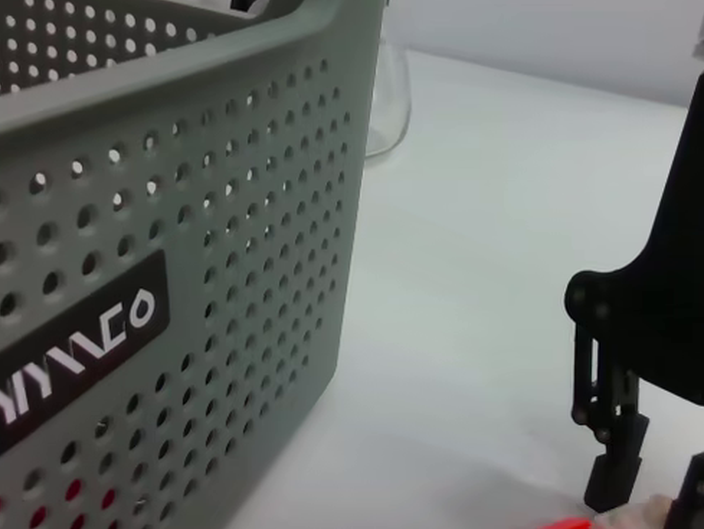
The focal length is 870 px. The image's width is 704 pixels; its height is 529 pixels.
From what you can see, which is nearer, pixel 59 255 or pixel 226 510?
pixel 59 255

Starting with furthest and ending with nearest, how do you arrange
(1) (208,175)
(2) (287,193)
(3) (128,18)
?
(3) (128,18)
(2) (287,193)
(1) (208,175)

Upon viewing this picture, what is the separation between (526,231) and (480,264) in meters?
0.056

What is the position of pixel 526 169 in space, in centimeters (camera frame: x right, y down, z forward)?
(11.8, -6.5, 59.3)

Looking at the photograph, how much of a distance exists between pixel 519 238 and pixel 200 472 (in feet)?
0.965

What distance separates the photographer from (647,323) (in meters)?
0.246

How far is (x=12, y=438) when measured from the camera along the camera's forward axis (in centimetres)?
17.2

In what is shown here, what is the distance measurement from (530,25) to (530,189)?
1.026 ft

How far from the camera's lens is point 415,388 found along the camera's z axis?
14.09 inches

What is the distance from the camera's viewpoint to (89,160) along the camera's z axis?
16.9 cm

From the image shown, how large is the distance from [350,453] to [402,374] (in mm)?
57

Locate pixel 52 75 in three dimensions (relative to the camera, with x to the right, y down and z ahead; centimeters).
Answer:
(-13.0, -8.2, 39.1)

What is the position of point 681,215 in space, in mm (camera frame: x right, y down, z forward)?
(88, -13, 233)

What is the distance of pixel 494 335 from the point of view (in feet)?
1.315

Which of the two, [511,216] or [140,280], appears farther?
[511,216]

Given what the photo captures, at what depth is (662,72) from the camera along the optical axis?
2.585 feet

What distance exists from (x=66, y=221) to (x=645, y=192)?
475 millimetres

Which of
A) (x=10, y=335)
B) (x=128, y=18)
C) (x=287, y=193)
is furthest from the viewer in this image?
(x=128, y=18)

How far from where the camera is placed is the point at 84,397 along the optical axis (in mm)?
187

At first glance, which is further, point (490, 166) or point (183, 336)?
point (490, 166)

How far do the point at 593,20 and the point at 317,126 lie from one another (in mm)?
609

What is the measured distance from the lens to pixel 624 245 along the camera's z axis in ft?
1.629

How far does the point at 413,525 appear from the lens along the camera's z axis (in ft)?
0.950
